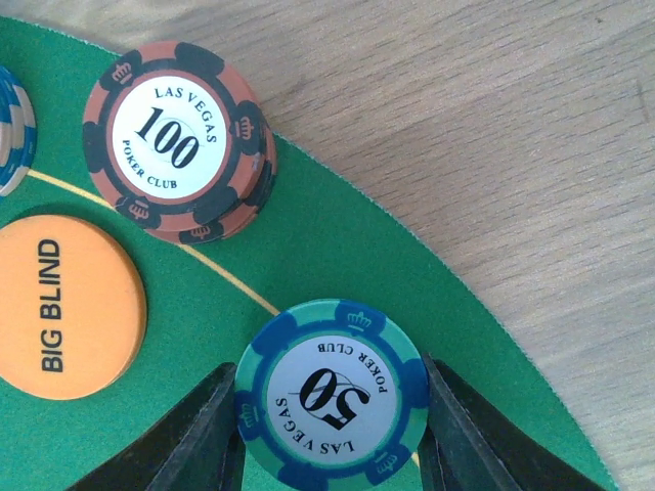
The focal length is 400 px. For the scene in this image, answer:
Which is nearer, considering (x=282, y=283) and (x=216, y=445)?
(x=216, y=445)

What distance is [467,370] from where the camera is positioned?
9.5cm

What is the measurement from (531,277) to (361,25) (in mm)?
72

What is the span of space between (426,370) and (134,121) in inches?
3.26

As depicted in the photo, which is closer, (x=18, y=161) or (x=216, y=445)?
(x=216, y=445)

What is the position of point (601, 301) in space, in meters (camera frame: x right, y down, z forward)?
(0.064, 0.013, 0.093)

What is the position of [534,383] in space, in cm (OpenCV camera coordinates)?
(4.8, 3.2, 9.3)

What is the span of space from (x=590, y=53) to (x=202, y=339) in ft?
0.372

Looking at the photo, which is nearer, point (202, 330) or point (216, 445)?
point (216, 445)

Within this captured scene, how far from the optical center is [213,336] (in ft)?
0.332

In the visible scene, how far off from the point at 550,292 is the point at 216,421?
79 mm

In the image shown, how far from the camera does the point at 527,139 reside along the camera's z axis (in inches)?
3.60

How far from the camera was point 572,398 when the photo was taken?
95 mm

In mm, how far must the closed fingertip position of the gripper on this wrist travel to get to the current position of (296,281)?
26

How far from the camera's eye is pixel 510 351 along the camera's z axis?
0.093 m

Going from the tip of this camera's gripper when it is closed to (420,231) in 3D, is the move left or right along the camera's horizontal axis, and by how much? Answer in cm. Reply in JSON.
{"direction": "right", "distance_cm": 2.1}

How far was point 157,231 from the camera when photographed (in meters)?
0.091

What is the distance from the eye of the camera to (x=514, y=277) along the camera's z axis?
0.094 meters

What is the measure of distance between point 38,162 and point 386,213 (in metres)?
0.090

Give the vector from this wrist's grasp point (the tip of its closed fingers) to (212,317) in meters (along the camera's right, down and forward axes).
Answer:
(-0.030, -0.015, 0.005)

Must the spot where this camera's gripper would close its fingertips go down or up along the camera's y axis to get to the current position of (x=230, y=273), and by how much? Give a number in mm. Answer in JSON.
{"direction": "up", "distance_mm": 26}

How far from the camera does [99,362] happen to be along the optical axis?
102mm

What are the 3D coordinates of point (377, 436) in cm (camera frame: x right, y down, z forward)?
(1.0, 3.9, 8.1)

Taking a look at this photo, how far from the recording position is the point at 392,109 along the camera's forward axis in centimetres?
9.4

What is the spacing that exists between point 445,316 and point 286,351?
39 mm
